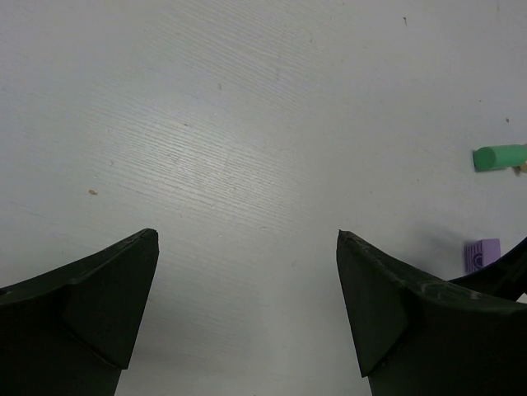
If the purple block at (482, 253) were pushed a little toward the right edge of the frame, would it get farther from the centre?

Yes.

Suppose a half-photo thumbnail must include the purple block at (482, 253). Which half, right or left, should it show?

Right.

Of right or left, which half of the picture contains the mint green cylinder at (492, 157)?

Right.

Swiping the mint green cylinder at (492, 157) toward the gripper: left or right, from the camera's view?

Left.

